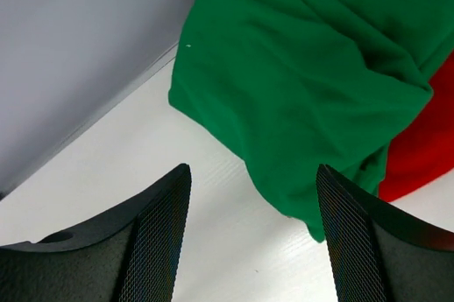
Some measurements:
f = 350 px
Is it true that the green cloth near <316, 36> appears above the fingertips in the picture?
yes

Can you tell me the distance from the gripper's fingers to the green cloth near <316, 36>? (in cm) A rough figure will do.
around 14 cm

